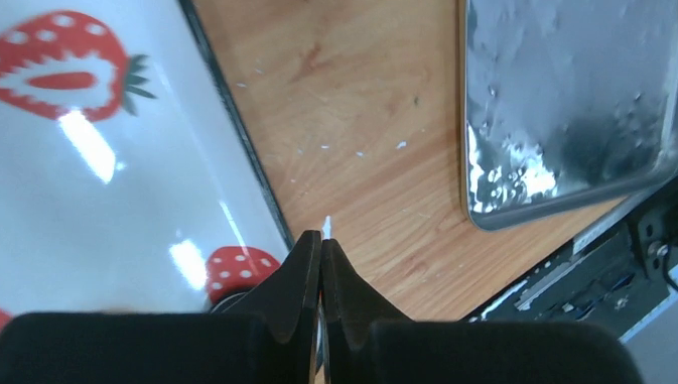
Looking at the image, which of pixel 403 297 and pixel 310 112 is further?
pixel 403 297

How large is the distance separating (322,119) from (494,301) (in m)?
0.19

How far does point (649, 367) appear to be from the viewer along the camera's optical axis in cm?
41.1

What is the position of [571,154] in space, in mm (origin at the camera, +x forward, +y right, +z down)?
(301, 158, -25)

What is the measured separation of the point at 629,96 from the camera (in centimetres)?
30.8

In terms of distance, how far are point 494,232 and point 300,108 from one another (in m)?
0.16

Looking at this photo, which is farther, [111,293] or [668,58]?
[668,58]

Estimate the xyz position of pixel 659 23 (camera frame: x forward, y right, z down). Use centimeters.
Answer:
(30.0, 21.7, -11.4)

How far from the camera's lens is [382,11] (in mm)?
225

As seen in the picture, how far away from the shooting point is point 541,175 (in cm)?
29.5

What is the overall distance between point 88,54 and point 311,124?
0.11 metres

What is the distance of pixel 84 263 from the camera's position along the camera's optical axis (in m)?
0.20

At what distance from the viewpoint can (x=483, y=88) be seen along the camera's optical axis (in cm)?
26.0

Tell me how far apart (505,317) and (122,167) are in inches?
10.87

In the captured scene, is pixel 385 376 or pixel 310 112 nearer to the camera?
pixel 385 376

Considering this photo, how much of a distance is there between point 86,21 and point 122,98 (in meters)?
0.03

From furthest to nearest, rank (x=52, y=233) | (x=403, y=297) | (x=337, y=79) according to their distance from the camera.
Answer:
(x=403, y=297)
(x=337, y=79)
(x=52, y=233)

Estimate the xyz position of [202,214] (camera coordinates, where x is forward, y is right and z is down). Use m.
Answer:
(0.216, -0.068, 0.011)

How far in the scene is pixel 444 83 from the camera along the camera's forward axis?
0.25 m

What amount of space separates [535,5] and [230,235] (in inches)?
8.67

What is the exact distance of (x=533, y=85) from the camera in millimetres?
274

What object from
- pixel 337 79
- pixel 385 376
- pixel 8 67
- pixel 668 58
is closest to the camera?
pixel 385 376

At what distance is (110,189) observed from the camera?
0.20 m
